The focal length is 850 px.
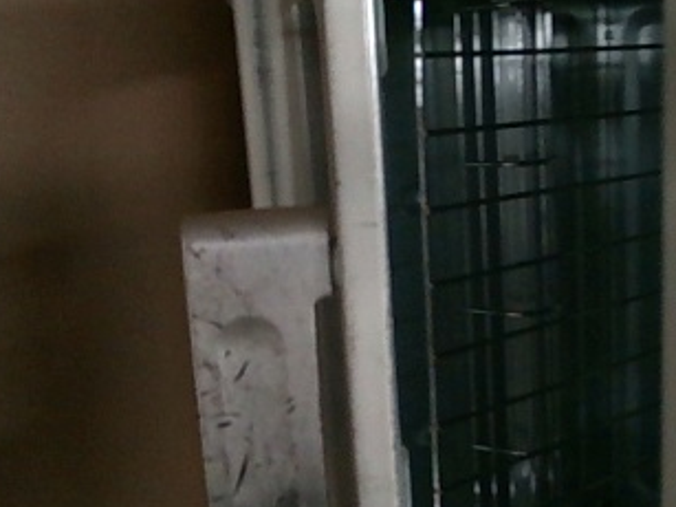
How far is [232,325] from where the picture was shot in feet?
0.495

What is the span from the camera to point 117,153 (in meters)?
0.299

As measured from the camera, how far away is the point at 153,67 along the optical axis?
11.94 inches

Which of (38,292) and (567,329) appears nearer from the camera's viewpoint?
(38,292)

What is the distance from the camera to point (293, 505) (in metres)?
0.153

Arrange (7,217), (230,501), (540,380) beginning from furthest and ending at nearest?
(540,380) > (7,217) > (230,501)

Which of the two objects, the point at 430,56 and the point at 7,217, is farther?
the point at 430,56

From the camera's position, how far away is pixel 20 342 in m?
0.287

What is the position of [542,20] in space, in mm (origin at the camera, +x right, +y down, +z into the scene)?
(82, -93, 338)

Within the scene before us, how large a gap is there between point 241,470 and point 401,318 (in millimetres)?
172

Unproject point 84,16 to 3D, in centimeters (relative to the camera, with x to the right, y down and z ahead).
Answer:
(-8.5, -7.9, 28.7)

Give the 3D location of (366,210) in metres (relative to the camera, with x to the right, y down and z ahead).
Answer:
(0.005, -0.007, 0.132)

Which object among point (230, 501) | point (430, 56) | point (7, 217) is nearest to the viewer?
point (230, 501)

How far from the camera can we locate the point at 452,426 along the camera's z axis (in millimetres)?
349

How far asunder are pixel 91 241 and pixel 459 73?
14.9 centimetres

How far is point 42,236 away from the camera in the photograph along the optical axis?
11.32 inches

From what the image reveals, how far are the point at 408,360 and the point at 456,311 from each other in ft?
0.104

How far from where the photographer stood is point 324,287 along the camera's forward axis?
0.497ft

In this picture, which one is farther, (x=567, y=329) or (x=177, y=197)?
(x=567, y=329)

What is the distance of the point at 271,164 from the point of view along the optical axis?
0.933 feet

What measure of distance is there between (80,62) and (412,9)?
116 mm

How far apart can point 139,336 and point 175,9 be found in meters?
0.118
